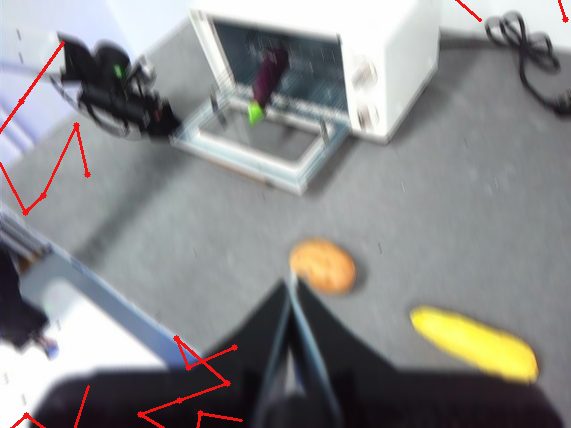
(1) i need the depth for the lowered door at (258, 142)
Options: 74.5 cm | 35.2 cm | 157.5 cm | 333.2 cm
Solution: 74.5 cm
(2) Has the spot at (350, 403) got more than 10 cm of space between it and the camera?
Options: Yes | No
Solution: No
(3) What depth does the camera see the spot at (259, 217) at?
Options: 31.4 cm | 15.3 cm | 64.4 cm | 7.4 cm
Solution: 64.4 cm
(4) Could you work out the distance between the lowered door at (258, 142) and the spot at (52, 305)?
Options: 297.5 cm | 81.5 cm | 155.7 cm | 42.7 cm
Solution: 42.7 cm
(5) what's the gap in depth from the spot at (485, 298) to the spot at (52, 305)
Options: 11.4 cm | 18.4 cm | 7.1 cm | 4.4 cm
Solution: 11.4 cm
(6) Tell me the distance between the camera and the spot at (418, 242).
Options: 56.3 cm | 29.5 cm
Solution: 56.3 cm
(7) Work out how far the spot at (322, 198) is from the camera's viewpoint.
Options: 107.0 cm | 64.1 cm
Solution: 64.1 cm
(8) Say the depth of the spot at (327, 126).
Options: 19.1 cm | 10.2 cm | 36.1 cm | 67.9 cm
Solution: 67.9 cm
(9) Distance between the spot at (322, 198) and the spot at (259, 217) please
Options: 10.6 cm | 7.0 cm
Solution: 10.6 cm
